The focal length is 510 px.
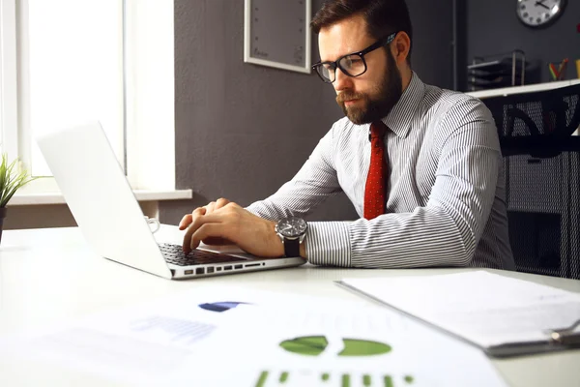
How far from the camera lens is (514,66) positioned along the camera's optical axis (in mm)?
3230

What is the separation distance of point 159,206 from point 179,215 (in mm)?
108

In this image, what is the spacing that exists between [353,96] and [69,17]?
4.81 ft

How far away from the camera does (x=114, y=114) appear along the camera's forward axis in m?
2.35

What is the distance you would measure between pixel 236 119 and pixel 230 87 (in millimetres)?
151

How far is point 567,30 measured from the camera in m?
3.20

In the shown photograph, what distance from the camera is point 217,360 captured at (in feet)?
1.37

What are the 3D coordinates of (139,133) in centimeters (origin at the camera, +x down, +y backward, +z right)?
(-28, -240, -70)

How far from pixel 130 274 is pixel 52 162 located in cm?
31

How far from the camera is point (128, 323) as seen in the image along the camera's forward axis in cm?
52

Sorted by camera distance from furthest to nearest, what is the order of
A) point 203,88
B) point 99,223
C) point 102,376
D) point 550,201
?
point 203,88 → point 550,201 → point 99,223 → point 102,376

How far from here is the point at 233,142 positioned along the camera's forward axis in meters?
2.44

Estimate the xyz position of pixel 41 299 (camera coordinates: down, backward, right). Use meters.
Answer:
(0.13, -0.64, -0.31)

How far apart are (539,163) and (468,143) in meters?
0.29

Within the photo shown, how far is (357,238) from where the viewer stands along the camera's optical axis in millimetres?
885

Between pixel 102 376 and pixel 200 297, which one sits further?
pixel 200 297

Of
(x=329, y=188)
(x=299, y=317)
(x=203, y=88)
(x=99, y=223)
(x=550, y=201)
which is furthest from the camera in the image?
(x=203, y=88)

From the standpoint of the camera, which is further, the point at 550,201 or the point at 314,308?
the point at 550,201

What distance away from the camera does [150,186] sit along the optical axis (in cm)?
237

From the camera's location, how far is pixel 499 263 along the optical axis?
3.97 ft

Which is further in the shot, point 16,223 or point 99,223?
point 16,223

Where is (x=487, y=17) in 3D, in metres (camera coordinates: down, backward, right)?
(-1.23, -3.59, 1.38)

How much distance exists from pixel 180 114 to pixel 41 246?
49.7 inches
